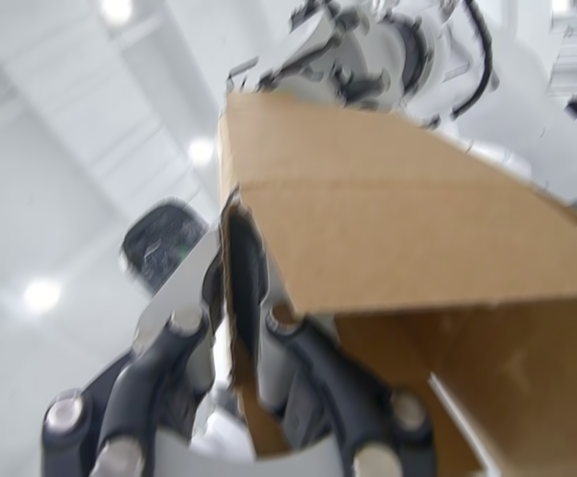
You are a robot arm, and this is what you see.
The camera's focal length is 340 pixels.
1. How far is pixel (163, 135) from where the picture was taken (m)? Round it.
3.2 meters
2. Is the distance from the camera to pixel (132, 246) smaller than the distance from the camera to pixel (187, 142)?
Yes
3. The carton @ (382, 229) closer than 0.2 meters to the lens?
Yes
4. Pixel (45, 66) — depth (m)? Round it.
2.4 meters
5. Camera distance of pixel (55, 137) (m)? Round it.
2.7 meters
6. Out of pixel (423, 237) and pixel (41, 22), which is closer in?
Pixel (423, 237)
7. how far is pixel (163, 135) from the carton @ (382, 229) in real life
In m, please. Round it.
3.5 meters
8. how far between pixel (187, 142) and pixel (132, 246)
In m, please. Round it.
3.6 meters
